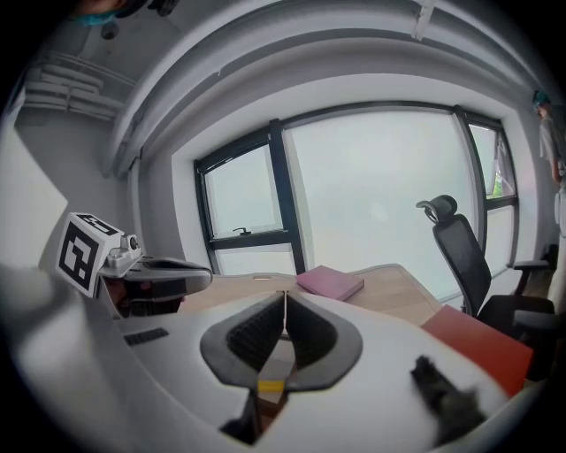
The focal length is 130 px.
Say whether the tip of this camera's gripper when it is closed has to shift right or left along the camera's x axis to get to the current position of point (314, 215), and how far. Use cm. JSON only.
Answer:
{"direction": "right", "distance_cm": 22.6}

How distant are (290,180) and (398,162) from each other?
812 mm

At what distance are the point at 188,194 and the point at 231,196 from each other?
436 mm

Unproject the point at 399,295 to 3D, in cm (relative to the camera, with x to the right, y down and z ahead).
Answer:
(36.0, 22.1, 31.6)

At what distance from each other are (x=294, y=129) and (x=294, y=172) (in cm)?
36.5

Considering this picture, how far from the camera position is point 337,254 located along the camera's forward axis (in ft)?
3.186

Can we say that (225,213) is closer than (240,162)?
No

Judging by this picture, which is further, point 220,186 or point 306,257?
point 220,186

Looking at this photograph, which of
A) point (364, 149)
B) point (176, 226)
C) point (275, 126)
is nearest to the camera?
point (364, 149)

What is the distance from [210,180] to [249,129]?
2.088 feet

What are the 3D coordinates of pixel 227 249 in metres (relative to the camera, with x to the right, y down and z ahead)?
(-0.556, 0.224, 1.223)

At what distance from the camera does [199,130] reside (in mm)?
802

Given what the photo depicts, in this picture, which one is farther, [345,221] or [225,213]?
[225,213]

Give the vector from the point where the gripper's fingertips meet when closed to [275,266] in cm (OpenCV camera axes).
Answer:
(-7.7, 29.9, 101.2)

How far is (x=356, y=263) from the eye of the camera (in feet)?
3.060

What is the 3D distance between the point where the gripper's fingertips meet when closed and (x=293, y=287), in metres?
0.479

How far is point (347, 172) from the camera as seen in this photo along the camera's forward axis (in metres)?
0.871

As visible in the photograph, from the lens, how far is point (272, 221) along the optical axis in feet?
3.571

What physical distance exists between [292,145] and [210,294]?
3.712 feet

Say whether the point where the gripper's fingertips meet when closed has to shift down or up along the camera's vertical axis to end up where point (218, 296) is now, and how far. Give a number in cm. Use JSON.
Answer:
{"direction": "down", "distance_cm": 27.8}

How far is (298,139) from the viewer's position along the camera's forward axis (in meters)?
0.937

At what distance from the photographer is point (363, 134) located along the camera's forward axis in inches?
31.05

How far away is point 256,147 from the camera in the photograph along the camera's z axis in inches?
39.10

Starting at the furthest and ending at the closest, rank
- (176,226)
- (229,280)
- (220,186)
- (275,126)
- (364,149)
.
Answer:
(220,186)
(176,226)
(275,126)
(364,149)
(229,280)

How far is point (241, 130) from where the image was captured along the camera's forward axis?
0.932 meters

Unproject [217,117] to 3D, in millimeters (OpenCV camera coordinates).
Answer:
(-489, -781, 740)

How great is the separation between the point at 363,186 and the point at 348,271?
647mm
